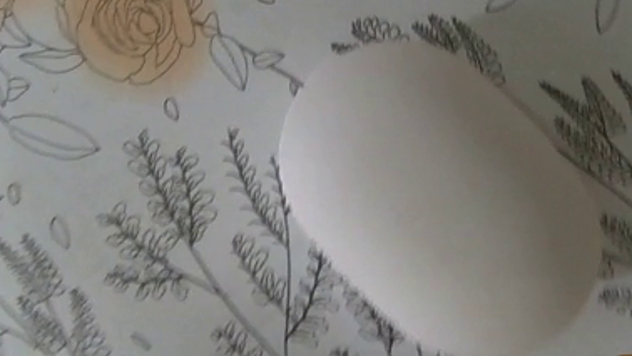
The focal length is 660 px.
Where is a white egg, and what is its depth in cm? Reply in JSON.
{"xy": [435, 194], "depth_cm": 10.5}
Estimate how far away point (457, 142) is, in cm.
10.4
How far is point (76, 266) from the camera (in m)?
0.141
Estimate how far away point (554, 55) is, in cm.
12.7
